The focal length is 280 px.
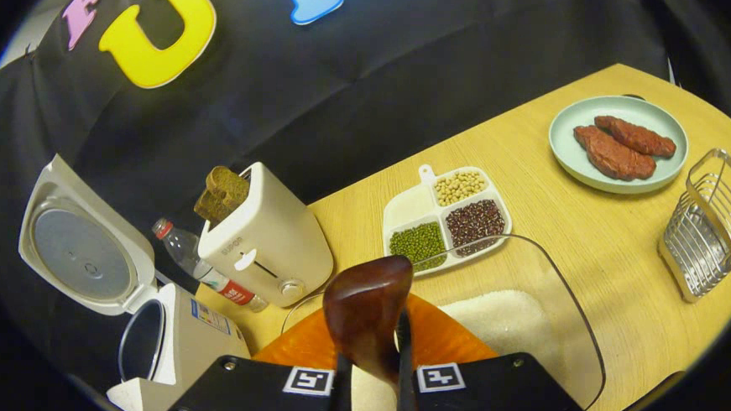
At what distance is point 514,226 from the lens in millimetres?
266

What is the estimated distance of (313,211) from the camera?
529mm

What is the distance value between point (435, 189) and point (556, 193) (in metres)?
0.17

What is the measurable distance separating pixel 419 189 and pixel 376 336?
1.048 ft

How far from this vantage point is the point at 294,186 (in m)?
0.60

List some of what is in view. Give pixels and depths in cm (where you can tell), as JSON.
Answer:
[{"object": "toaster", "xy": [265, 241], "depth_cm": 27.4}, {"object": "chopstick holder", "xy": [710, 225]}, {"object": "clear rice container", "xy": [555, 313]}, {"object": "wooden spoon", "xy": [367, 313], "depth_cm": 8.1}, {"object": "bottle", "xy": [202, 271], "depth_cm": 30.5}]

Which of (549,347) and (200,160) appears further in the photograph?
(200,160)

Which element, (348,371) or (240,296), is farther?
(240,296)

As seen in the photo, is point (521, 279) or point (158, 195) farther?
point (158, 195)

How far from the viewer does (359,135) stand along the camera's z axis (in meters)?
0.54

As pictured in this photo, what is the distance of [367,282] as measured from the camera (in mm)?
81

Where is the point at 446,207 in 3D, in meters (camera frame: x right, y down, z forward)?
(0.099, 0.004, 0.324)

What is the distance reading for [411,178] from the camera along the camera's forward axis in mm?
442

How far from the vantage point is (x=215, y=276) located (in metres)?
0.31

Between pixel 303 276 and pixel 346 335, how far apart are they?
0.24 metres

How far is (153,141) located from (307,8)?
499 mm

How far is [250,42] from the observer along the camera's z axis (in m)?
0.40

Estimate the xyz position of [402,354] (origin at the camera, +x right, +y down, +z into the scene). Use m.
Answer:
(0.013, 0.065, 0.088)
